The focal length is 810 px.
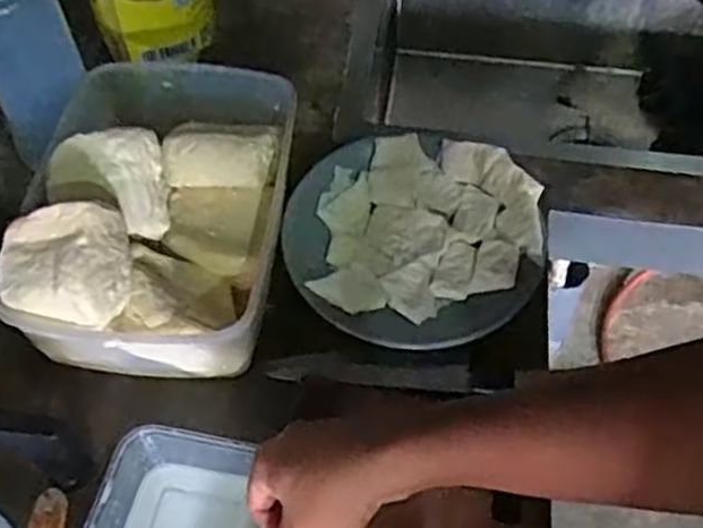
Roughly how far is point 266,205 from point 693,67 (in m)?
0.73

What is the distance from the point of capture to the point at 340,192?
2.341ft

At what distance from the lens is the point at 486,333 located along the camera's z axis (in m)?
0.63

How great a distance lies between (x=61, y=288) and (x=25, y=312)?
0.136 ft

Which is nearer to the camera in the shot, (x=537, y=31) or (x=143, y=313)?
(x=143, y=313)

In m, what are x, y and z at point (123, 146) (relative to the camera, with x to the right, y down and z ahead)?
(-0.170, -0.088, 0.608)

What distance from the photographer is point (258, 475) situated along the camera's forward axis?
48.7cm

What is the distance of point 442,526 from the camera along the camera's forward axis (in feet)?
1.81

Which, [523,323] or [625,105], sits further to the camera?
[625,105]

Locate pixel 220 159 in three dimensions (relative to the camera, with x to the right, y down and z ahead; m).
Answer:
(-0.106, -0.085, 0.657)

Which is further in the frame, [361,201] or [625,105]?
[625,105]

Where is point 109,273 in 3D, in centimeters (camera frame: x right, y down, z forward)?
(-16.6, 0.7, 55.7)

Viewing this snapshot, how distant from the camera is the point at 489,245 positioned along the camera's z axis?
26.83 inches

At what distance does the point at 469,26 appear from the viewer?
1.13 meters

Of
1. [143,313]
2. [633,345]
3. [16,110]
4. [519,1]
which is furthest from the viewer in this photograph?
[633,345]

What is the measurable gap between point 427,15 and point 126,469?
2.607ft

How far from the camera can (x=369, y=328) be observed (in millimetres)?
632

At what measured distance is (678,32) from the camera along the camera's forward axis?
1068 mm

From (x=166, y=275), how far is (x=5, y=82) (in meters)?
0.24

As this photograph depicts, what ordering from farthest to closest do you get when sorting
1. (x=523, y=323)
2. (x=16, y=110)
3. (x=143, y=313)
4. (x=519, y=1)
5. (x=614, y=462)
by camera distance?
(x=519, y=1) → (x=16, y=110) → (x=523, y=323) → (x=143, y=313) → (x=614, y=462)

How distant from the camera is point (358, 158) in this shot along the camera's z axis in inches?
28.53

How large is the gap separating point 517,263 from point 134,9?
1.365ft

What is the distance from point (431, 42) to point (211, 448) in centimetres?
77.0
